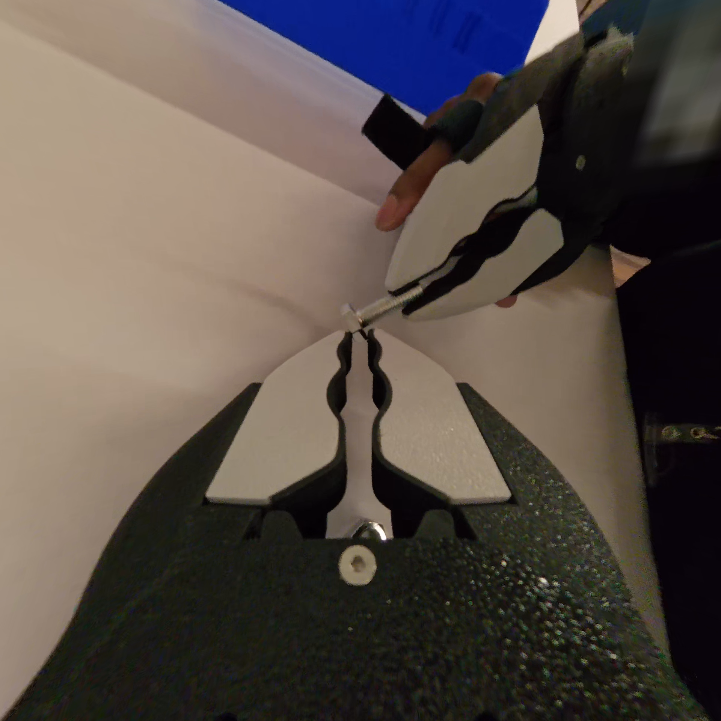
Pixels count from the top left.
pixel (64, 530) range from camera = 11.6 cm
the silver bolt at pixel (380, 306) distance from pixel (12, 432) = 15.8 cm
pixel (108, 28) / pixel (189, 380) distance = 26.4 cm
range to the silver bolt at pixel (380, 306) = 13.5 cm
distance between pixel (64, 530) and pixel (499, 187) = 21.8 cm
